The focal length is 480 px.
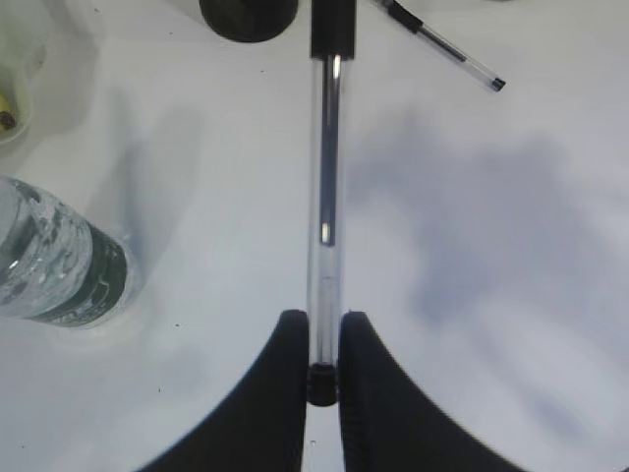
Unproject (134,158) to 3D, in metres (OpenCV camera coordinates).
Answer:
(-0.131, -0.044, 0.353)

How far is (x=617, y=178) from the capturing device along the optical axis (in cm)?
36.8

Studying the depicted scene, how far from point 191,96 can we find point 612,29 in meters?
0.355

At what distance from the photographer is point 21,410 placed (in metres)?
0.297

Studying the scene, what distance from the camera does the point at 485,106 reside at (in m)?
0.382

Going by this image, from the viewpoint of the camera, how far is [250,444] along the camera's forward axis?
0.067 m

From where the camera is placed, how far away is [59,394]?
30.1cm

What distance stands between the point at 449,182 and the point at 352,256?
9.4 centimetres

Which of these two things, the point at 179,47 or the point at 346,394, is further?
the point at 179,47

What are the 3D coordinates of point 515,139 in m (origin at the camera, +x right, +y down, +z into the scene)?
(0.154, -0.062, 0.374)

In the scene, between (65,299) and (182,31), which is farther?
(182,31)

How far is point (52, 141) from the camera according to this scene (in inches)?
13.95

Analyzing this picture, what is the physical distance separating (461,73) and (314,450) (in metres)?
0.299

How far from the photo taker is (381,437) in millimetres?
69

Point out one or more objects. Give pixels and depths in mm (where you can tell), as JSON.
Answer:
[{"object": "held pen", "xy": [324, 197]}, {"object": "holder", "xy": [248, 18], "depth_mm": 366}]

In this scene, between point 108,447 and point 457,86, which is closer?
point 108,447

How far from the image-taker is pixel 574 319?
0.334 meters

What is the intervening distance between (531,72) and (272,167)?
22.4 centimetres
